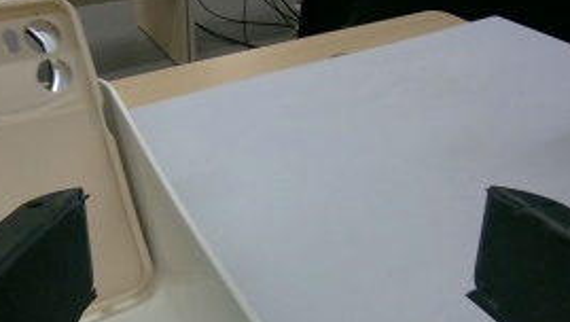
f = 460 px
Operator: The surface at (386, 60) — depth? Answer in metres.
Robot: 0.530 m.
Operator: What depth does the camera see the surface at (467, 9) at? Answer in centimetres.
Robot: 130.2 cm.
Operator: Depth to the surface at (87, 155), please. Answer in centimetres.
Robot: 24.4 cm.
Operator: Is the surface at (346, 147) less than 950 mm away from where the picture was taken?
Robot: Yes.
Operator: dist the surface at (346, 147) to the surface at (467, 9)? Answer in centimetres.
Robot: 108.7 cm.
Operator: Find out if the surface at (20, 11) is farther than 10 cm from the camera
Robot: Yes.
